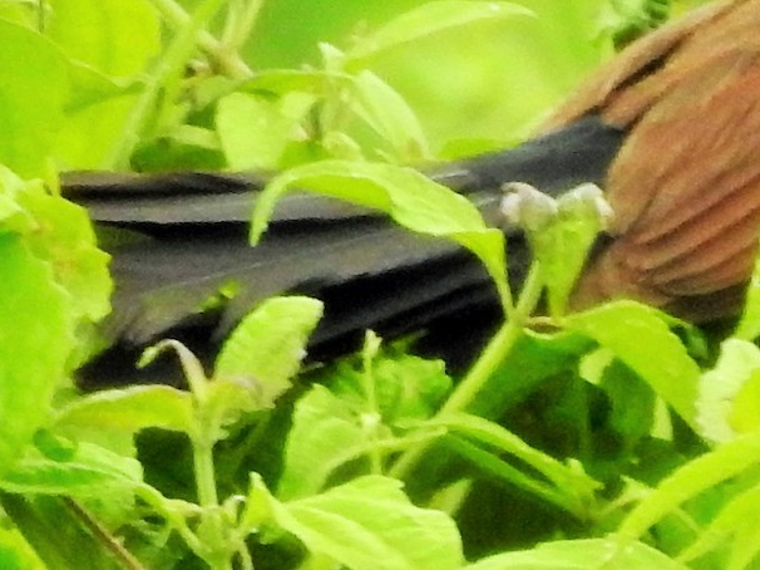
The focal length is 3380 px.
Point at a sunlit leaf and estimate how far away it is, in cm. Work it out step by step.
Location: (393, 200)
Edge pixels: (272, 178), (504, 236)
Size in pixels = √((504 - 272)² + (236 - 178)²) = 239 px
Actual size ≈ 4.4 cm
Distance from the camera = focal length × actual size / size in pixels = 3380 × 4.4 / 239 = 62.2 cm
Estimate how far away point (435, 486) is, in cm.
66.4
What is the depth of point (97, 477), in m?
0.588
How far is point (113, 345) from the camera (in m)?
0.688
